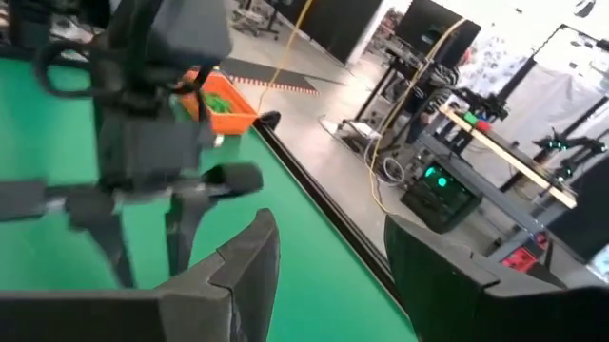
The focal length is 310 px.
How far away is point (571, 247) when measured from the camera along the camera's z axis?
11.736 ft

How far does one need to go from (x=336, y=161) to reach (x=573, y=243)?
3.087m

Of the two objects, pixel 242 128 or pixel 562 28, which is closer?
pixel 242 128

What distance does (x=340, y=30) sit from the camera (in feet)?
17.018

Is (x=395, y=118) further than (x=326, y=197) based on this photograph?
Yes

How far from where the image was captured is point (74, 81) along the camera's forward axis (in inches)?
20.10

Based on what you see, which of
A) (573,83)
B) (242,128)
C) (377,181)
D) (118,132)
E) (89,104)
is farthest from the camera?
(573,83)

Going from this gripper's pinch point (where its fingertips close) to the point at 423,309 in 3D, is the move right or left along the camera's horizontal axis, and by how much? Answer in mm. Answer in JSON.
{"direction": "right", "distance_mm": 20}

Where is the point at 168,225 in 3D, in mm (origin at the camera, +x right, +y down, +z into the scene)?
(-117, 45, 258)

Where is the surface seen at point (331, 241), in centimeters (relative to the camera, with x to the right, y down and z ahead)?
(3.9, 11.9, 52.7)

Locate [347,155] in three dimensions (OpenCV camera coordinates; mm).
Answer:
(381, -160, 3007)

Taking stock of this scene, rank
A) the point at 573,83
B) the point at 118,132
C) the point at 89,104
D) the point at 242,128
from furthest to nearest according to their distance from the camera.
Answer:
1. the point at 573,83
2. the point at 242,128
3. the point at 89,104
4. the point at 118,132

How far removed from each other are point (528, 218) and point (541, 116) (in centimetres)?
154.8

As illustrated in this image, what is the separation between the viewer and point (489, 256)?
2.745 meters

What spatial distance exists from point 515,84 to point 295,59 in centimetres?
284.5

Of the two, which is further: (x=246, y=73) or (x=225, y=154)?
(x=246, y=73)

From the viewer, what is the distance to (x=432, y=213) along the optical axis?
272.2cm

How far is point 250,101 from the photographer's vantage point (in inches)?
112.45

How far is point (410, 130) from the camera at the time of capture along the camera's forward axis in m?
3.175

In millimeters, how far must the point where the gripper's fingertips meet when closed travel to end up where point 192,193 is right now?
168

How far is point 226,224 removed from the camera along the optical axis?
1.439 ft

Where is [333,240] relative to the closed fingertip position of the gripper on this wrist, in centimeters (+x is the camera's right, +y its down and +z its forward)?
(3.2, 10.0, 42.3)

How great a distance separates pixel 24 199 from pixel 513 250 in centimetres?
307.9

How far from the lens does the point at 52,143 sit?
39.4cm

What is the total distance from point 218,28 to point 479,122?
293.9 centimetres

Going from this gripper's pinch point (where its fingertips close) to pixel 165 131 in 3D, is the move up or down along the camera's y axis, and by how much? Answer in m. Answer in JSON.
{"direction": "up", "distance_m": 0.046}

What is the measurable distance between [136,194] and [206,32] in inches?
4.87
